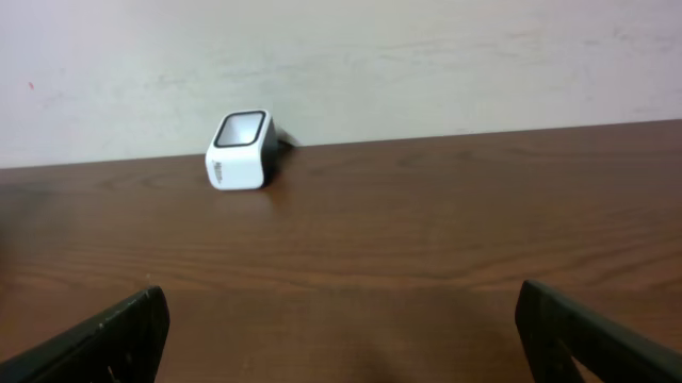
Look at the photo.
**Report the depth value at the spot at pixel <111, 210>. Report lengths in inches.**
20.9

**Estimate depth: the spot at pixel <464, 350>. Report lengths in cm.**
25.8

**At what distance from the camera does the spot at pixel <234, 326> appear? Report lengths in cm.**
30.9

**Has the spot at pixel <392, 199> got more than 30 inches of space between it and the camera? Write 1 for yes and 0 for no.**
0

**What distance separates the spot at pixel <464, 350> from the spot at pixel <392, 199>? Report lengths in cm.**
22.1

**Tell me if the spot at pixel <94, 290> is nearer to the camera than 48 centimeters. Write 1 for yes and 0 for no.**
1

